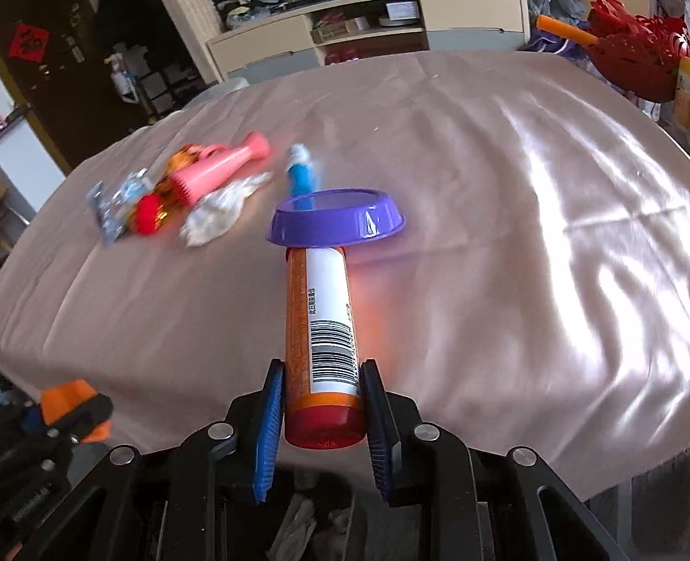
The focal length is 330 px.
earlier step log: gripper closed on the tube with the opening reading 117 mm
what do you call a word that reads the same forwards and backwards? it's called a palindrome, like 'level'.
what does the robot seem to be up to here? picking up or placing a tube
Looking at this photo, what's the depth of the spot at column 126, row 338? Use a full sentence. Along the camera's viewing axis, the spot at column 126, row 338 is 18.7 cm out.
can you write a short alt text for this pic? a black gripper holds an orange and red tube with a barcode label over a shiny, pinkish covered surface with a few small colorful items on it.
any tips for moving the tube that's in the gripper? keep a steady, gentle grip on its sides and move slowly so it doesn't slip or bump the purple thing next to it.
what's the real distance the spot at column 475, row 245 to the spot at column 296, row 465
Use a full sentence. The segment joining the spot at column 475, row 245 and the spot at column 296, row 465 has a length of 14.2 cm.
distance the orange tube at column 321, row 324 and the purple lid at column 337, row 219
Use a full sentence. The 3D distance between the orange tube at column 321, row 324 and the purple lid at column 337, row 219 comes to 5.0 cm.
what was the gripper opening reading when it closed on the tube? it read 117 mm.
